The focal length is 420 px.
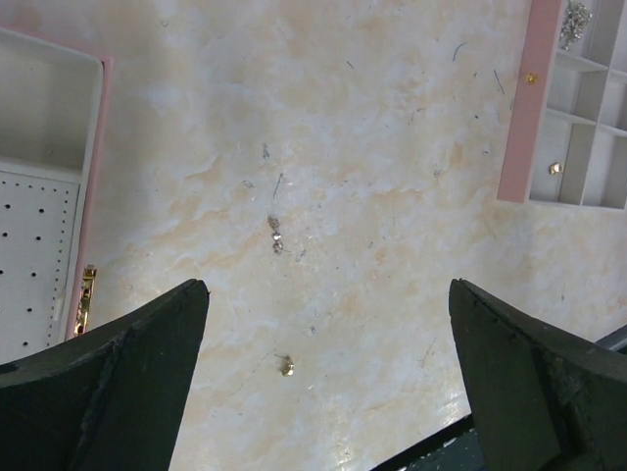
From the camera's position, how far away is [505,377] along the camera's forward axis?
0.10 meters

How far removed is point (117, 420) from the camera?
89mm

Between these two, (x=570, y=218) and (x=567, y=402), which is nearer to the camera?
(x=567, y=402)

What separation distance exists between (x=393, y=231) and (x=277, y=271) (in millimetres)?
106

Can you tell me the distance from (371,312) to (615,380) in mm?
305

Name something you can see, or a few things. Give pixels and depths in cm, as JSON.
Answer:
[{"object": "beige compartment tray", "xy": [604, 157], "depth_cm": 45.1}, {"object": "bare bench", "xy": [374, 147], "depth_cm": 33.3}, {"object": "open pink box", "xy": [2, 196], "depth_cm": 17.7}]

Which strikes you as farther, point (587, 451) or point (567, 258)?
point (567, 258)

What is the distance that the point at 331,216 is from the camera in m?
0.33

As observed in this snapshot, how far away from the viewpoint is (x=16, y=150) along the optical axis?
0.20 m

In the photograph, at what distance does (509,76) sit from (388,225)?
18.0cm

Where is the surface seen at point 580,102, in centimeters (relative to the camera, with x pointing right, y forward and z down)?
(26.7, 41.2, -13.3)

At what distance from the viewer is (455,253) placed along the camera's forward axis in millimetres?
391

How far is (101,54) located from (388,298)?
10.85 inches

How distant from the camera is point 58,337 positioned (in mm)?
195

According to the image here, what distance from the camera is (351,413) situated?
378 millimetres

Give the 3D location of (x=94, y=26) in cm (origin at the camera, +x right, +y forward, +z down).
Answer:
(-12.4, 24.2, -11.9)

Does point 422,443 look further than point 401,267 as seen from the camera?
Yes

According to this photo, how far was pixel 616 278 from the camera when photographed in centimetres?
51.4
